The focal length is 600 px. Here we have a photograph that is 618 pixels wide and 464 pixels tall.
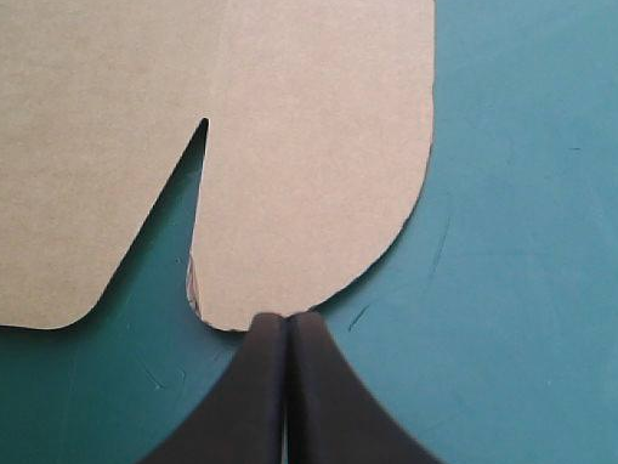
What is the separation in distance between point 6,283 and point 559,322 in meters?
0.21

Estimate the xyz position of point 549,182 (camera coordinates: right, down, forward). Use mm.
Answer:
(97, -20, 248)

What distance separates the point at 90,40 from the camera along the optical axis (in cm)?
27.8

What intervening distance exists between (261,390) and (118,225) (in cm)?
17.3

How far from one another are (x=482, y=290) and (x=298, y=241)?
0.07m

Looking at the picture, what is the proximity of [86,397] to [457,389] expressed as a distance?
0.13 meters

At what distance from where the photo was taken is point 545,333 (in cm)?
22.6

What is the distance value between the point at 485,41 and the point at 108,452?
23.1cm

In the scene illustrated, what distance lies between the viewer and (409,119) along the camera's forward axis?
25.8 centimetres

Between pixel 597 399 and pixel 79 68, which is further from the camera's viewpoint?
pixel 79 68

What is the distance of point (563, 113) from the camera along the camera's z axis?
0.26 metres

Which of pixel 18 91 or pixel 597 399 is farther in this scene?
pixel 18 91

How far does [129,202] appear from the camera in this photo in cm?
24.8

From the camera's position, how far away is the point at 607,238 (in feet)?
0.78

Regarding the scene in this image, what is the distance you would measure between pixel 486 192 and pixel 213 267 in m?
0.11

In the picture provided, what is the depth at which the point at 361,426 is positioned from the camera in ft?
0.27

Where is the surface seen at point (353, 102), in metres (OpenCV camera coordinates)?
(0.020, -0.057, 0.262)

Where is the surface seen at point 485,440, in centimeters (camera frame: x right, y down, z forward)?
(6.0, 7.1, 21.4)

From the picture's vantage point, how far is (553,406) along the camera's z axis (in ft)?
0.71

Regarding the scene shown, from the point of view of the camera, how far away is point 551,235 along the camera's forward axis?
9.45 inches
